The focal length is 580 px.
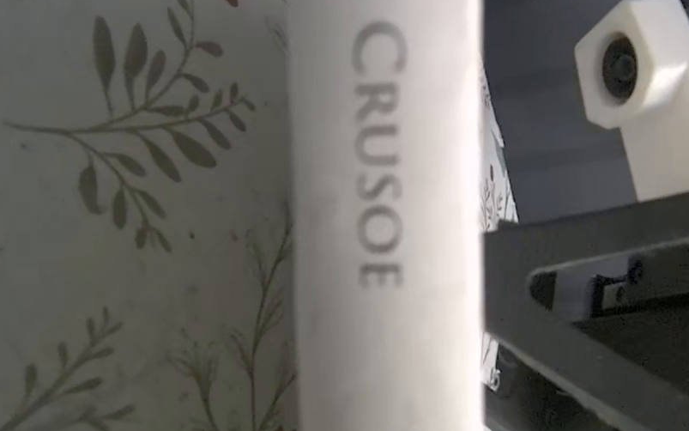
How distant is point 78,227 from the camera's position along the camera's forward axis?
0.393ft

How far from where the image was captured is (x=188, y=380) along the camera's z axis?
0.14m

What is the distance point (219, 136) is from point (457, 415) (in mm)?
118

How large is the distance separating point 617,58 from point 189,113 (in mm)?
138

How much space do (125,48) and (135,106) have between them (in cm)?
1.2

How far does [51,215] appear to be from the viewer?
0.12 metres

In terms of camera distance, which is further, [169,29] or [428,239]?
[169,29]

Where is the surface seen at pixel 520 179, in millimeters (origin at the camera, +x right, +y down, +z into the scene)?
(140, -25, 449)

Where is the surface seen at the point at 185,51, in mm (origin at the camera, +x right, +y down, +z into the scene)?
(-38, -37, 151)

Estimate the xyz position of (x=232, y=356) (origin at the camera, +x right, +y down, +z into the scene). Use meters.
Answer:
(-0.028, 0.035, 0.150)

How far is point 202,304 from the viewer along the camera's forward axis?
144mm

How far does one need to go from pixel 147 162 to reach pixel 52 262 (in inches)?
1.22

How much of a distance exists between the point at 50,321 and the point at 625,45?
17.8cm

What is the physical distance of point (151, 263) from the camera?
133 mm

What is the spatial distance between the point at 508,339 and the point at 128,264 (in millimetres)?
82

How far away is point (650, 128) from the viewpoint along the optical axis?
18.4cm

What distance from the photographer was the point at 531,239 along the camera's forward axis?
121mm

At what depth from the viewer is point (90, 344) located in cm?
11.8

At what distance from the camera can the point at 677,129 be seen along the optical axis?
176mm
